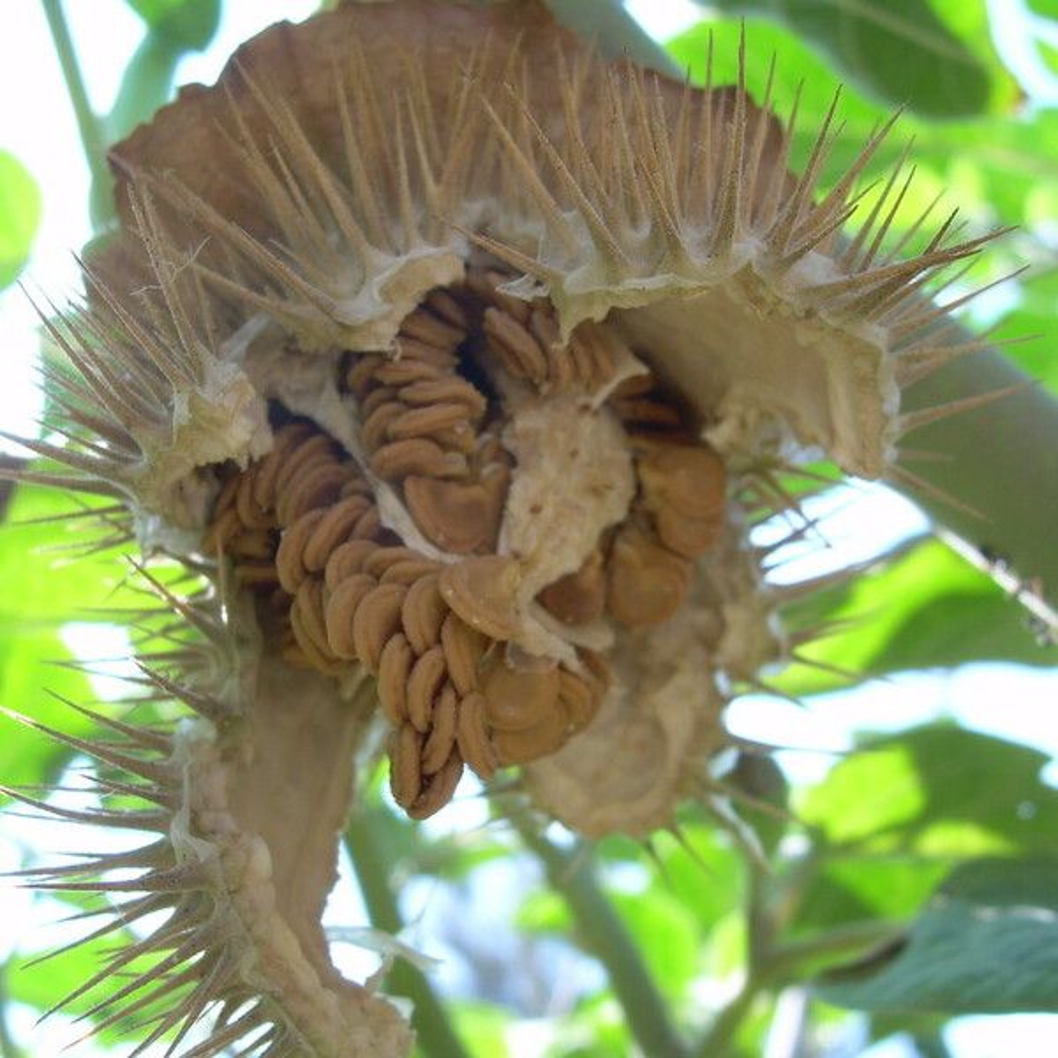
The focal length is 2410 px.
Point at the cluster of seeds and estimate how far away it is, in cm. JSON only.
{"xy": [461, 512], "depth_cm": 10.6}
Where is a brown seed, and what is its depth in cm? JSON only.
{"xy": [644, 581], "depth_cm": 11.1}
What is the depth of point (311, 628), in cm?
10.5
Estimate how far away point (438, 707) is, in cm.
10.2
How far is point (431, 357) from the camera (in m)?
0.107
